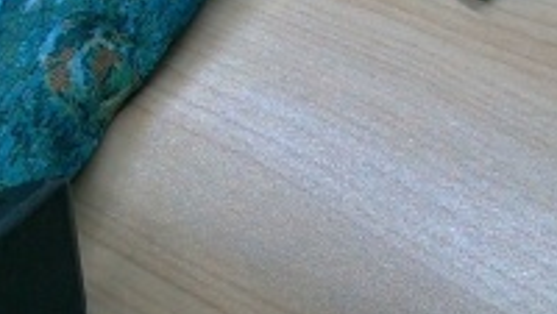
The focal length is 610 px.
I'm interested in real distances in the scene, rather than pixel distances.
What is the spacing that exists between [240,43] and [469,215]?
5.5 centimetres

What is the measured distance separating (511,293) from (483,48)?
0.049 meters

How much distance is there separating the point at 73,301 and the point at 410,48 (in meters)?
0.075

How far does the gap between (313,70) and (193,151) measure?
2.8cm

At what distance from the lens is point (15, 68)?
10.4 centimetres

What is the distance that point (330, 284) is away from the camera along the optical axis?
0.097 metres

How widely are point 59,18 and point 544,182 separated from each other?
88mm

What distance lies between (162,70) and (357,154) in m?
0.041

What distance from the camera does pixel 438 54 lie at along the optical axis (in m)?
0.117

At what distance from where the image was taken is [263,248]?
10.0 centimetres

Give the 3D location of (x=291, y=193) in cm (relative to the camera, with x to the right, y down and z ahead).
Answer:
(0.2, 0.6, 10.5)

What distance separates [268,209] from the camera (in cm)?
10.3

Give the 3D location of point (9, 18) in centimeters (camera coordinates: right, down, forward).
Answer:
(-4.8, -2.5, 11.2)

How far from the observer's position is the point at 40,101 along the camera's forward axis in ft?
0.329

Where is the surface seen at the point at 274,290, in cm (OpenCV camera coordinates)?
(0.0, 2.1, 9.7)

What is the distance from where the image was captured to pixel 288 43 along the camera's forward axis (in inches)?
4.72

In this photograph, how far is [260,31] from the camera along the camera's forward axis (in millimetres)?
121

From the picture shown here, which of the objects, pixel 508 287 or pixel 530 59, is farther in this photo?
pixel 530 59

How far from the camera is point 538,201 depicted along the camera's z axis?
0.101 m
